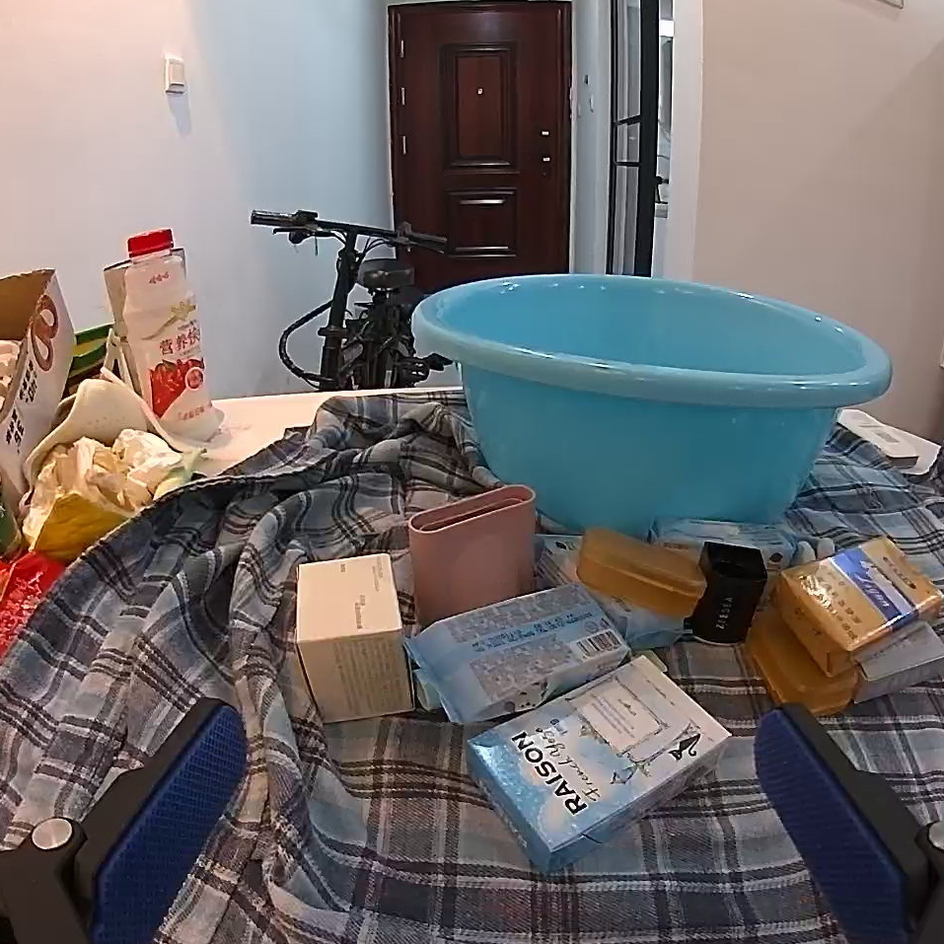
<question>If someone blew on the gold packet seen at <860, 606> from the side facing away from the middle of the photo, which way would it drift in the image, right or left?</question>
<answer>left</answer>
<question>In a mirrored copy of this image, which would be further left, the milk bottle seen at <165, 334> or the blue tissue pack?</question>
<answer>the blue tissue pack</answer>
